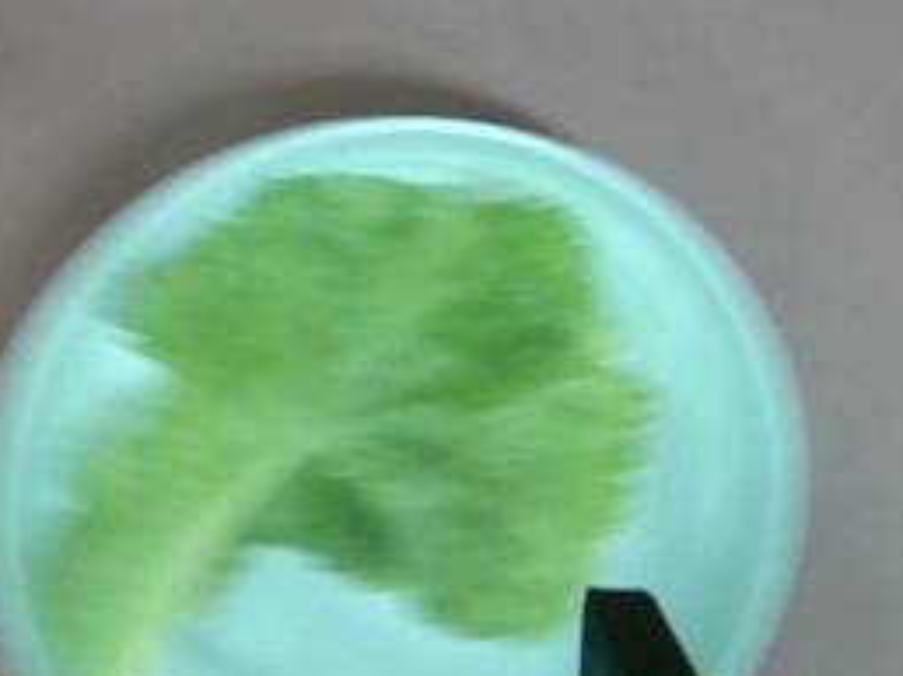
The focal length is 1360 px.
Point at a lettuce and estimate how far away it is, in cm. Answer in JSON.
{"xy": [400, 401], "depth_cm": 33.2}
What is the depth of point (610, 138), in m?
0.345
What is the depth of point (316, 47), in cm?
33.6
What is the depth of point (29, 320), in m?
0.343
